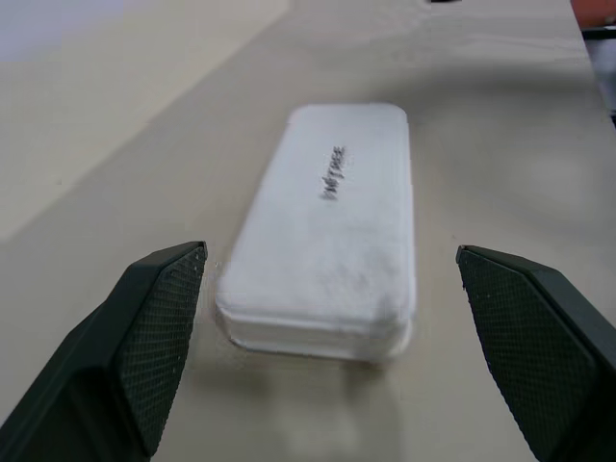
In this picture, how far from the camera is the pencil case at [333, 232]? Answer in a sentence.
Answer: The distance between the lens and the pencil case at [333, 232] is 15.7 cm.
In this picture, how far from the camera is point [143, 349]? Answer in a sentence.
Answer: The distance between the lens and point [143, 349] is 6.5 cm.
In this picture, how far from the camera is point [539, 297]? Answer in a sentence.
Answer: The distance between the lens and point [539, 297] is 6.9 cm.
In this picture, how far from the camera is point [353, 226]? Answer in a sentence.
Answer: The distance between the lens and point [353, 226] is 15.8 cm.
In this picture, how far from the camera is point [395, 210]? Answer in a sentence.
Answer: The distance between the lens and point [395, 210] is 16.4 cm.
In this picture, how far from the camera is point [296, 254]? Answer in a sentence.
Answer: The distance between the lens and point [296, 254] is 15.0 cm.
